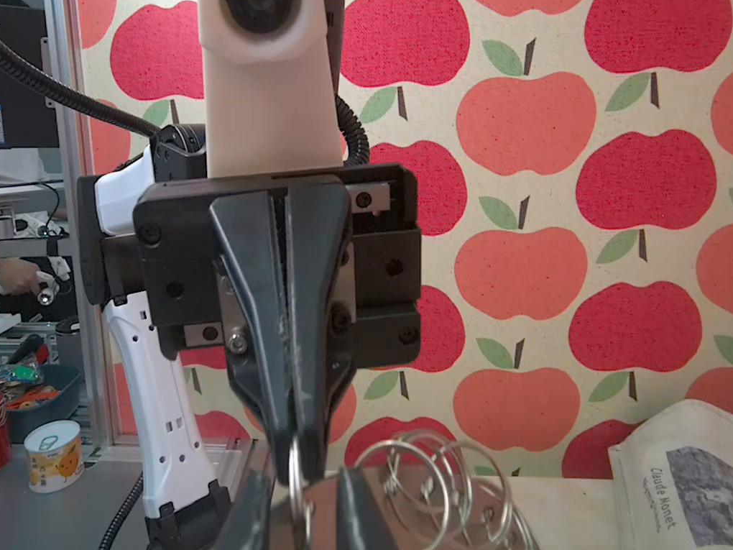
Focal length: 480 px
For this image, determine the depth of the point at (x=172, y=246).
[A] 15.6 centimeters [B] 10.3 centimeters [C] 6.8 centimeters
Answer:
[A]
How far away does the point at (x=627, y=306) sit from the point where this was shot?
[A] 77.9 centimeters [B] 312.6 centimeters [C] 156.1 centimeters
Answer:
[A]
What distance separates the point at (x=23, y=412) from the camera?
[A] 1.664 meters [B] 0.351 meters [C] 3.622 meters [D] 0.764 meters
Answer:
[D]
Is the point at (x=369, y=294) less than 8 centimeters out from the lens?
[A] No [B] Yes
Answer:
[A]
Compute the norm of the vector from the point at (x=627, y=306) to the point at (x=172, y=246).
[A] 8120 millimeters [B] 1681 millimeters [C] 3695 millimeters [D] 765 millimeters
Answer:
[D]
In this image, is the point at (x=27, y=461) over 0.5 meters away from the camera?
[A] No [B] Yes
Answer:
[B]
